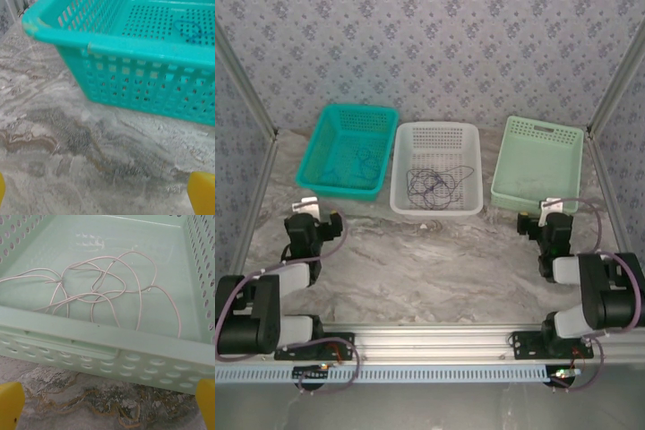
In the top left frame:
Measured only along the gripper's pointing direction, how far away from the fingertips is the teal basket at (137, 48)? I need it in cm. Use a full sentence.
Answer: The teal basket at (137, 48) lies ahead of the gripper tips, along the gripper axis, by 4 centimeters.
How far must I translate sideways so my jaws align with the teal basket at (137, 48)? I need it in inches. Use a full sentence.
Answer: The off-center distance of the teal basket at (137, 48) from the gripper centerline is 1 inch to the right.
